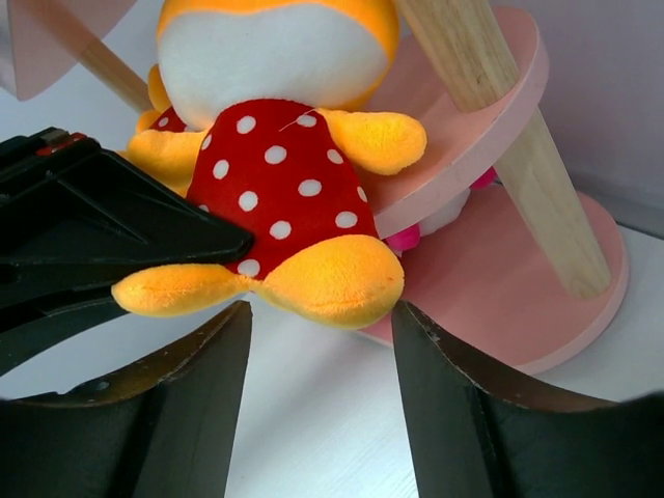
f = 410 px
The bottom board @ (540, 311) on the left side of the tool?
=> No.
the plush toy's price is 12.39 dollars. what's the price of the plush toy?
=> 12.39 dollars
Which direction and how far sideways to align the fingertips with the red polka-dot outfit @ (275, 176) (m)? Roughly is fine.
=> 0.02 m to the left, more or less.
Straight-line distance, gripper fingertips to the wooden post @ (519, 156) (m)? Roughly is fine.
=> I estimate 0.12 m.
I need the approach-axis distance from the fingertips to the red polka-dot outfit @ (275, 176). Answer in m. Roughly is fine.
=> About 0.04 m, forward only.
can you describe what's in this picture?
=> a plush toy in a dotted outfit is up close near black gripper jaws, with a pink tiered shelf on wooden posts behind it.
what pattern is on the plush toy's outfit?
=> white polka dots
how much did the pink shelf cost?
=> can't tell from the photo
